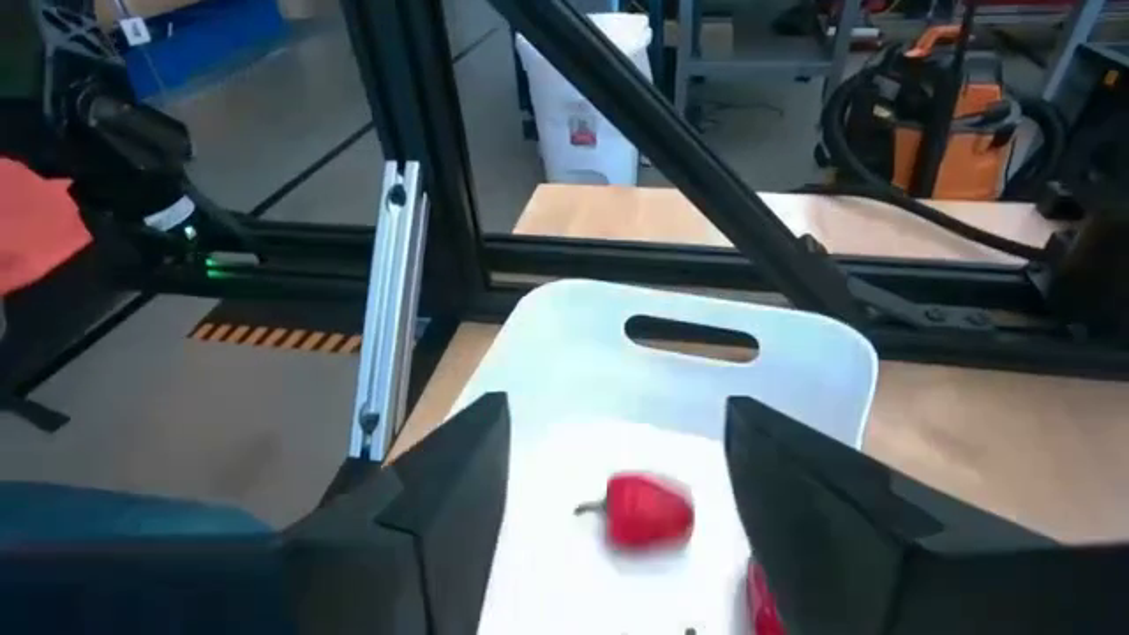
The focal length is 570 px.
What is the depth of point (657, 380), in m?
0.263
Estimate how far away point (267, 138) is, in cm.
244.2
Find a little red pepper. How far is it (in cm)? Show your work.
Pixel: (644, 505)
Opposite edges: (607, 483), (676, 544)
Size in pixels = √((676 - 607)² + (544 - 483)²) = 92 px
True size ≈ 3.6 cm
Distance from the camera = focal length · true size / size in pixels = 570 · 3.6 / 92 = 22.3 cm
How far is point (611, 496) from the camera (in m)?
0.241
